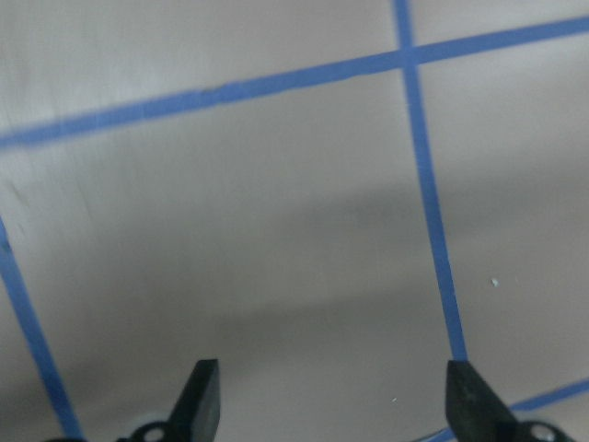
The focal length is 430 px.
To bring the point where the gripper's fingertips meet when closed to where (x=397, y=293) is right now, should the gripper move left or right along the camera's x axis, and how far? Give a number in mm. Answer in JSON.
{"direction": "right", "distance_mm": 55}

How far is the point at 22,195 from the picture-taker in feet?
0.847

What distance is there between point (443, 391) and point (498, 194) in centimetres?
14.3

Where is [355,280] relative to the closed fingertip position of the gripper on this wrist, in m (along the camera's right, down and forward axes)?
(0.027, -0.018, 0.125)

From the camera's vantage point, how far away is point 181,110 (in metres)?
0.262

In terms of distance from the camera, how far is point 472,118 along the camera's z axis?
0.942ft

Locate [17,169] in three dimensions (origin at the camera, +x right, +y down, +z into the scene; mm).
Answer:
(-170, -30, 257)

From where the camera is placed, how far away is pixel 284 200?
0.276 m

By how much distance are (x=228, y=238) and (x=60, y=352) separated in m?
0.127

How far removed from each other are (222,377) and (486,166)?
0.748 feet

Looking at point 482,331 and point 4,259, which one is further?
point 482,331

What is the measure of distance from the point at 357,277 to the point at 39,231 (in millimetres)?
203

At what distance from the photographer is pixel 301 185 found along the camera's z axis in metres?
0.277

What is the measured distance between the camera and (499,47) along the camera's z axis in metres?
0.278

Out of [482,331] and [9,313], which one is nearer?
[9,313]

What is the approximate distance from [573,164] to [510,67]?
0.082 meters

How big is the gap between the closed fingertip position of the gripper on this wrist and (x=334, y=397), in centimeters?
14.5

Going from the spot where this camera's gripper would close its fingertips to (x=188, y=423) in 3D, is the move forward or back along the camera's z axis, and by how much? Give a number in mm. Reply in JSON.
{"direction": "back", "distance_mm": 49}

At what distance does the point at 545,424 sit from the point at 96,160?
258mm

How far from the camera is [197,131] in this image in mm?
267

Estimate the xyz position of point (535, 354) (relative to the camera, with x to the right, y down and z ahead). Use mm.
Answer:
(171, 97, 306)

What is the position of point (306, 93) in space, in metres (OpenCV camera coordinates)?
(0.005, -0.081, 0.273)

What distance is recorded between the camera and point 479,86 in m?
0.284

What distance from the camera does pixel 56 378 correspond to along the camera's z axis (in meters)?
0.267

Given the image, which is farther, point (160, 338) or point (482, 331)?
point (482, 331)
